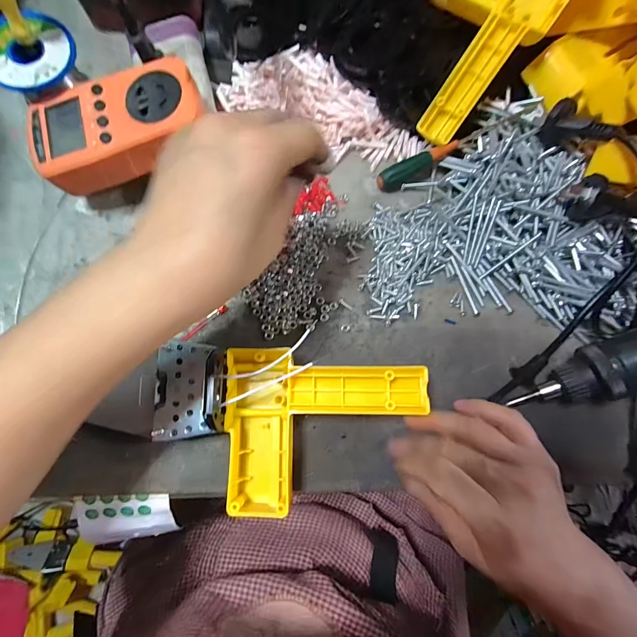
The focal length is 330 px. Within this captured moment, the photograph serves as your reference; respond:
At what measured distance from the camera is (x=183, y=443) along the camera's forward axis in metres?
0.246

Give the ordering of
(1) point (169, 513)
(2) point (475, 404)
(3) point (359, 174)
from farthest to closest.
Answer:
1. (3) point (359, 174)
2. (1) point (169, 513)
3. (2) point (475, 404)

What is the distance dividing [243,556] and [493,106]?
0.486 m

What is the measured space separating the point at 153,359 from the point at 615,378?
1.076 ft

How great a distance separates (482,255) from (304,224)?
160mm

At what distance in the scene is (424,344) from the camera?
0.285 m

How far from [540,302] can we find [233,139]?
0.283 m

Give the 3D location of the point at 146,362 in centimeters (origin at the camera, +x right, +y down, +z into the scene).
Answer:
(-12.6, 3.3, 23.7)

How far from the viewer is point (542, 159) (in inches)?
11.84

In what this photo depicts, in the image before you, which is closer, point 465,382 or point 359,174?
point 465,382

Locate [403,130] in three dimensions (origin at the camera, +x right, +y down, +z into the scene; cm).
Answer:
(8.1, -17.8, 32.9)

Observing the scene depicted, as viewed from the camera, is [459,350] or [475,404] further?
[459,350]

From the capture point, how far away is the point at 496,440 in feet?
0.657

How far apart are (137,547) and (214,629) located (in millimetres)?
193

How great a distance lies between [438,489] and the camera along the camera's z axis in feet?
0.620

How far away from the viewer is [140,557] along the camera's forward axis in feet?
1.120

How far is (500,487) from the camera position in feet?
0.604

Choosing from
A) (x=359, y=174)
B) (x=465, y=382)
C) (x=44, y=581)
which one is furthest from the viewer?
(x=44, y=581)

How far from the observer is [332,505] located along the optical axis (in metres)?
0.396

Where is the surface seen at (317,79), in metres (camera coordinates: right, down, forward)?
(-0.002, -0.216, 0.313)

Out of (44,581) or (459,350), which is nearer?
(459,350)

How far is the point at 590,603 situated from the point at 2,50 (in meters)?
0.533

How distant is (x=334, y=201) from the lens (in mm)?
306
